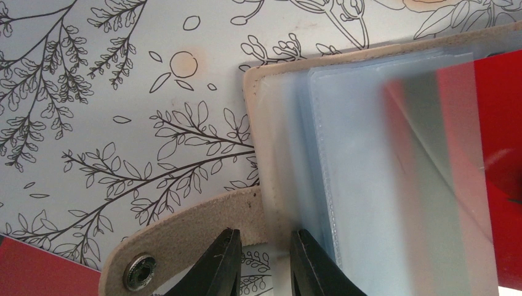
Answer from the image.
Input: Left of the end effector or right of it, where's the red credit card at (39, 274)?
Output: left
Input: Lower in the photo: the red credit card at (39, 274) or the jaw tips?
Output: the red credit card at (39, 274)
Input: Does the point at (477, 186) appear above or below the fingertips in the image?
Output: above
